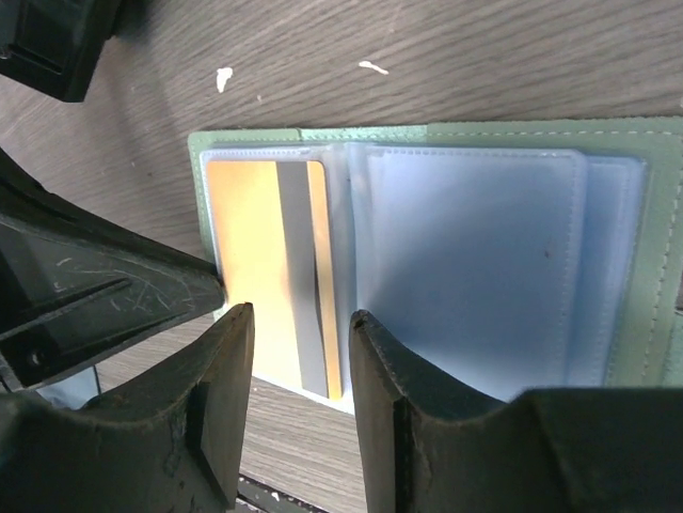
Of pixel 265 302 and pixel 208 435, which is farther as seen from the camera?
pixel 265 302

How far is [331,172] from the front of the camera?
0.140 m

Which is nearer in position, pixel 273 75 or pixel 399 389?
pixel 399 389

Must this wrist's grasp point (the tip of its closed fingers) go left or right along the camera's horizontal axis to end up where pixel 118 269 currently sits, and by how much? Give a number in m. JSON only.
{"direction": "left", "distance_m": 0.069}

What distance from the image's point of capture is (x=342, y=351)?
0.161 meters

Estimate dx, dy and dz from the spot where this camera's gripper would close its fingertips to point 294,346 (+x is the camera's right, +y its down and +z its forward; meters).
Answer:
(-0.004, 0.014, 0.022)

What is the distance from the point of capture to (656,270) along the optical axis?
0.106 m

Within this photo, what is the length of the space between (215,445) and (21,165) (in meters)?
0.317

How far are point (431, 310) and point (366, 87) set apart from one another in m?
0.067

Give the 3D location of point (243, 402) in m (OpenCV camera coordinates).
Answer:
(-0.026, 0.039, 0.121)

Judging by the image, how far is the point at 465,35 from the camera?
0.114 meters

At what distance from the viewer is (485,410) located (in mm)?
76

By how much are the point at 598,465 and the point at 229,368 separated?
0.259 ft

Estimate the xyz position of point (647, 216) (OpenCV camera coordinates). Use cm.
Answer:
(6.6, -0.9, 10.4)

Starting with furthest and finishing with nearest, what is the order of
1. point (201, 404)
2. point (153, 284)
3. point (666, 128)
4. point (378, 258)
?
point (153, 284)
point (378, 258)
point (666, 128)
point (201, 404)

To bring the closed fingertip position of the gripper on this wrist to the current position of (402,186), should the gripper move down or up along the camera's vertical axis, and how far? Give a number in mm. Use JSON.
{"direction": "up", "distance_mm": 39}

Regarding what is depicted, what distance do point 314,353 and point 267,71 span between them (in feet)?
0.324

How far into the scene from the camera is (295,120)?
0.502 feet

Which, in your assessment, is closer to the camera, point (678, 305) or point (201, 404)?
point (201, 404)

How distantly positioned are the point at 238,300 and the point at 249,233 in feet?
0.100

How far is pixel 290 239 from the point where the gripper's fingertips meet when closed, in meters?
0.027

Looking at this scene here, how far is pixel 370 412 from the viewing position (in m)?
0.094

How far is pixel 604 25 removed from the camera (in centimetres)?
9.8

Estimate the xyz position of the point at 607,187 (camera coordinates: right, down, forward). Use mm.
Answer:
(57, -15, 104)

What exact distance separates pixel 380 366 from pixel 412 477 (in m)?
0.032

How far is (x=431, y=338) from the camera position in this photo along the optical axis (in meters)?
0.137

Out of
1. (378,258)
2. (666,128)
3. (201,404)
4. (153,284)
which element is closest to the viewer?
(201,404)
